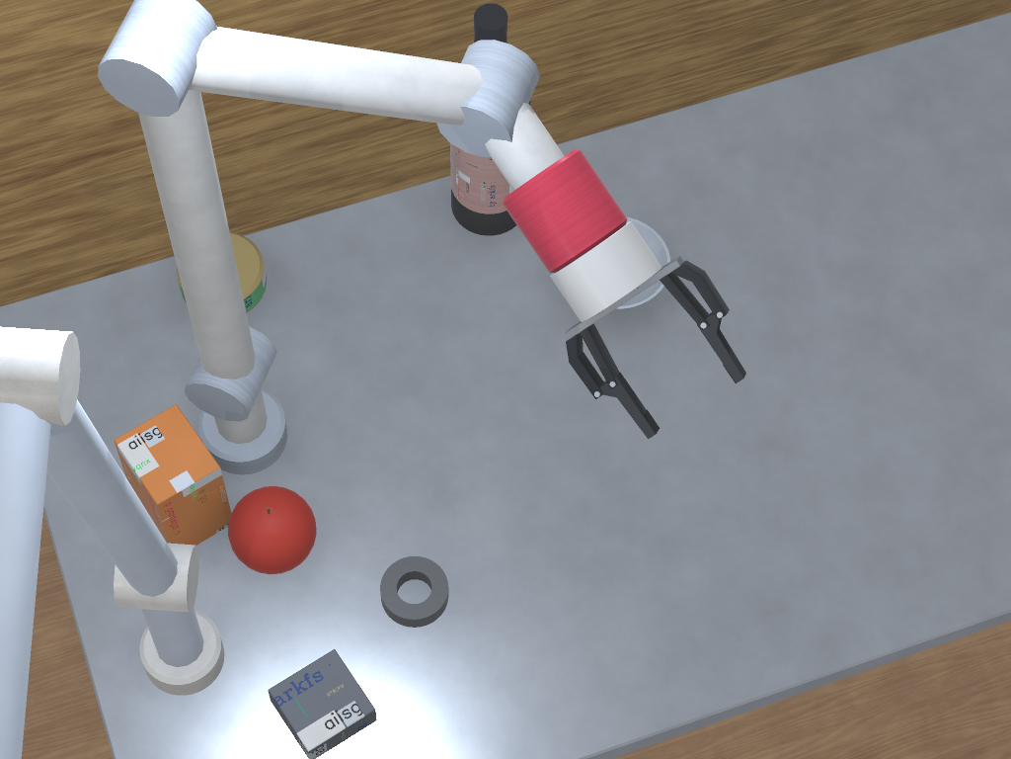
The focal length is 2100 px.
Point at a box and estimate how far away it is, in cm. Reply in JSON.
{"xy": [322, 705], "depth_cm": 183.8}
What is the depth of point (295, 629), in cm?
190.3
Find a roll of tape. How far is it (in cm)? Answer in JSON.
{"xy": [412, 572], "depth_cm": 191.4}
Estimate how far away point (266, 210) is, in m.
2.47
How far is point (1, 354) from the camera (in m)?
1.21
